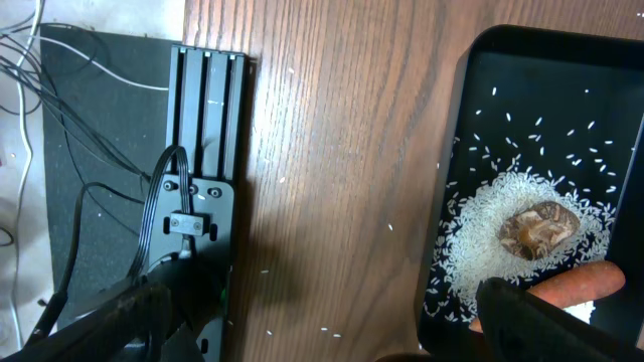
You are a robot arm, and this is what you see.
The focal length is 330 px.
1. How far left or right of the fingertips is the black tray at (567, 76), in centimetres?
right by 20.2
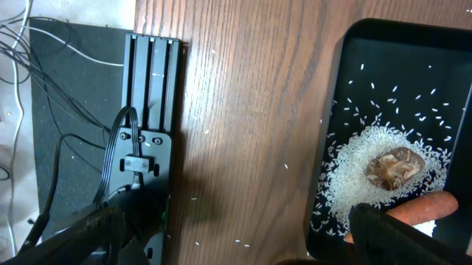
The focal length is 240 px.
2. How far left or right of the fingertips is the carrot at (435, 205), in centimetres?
right by 23.2
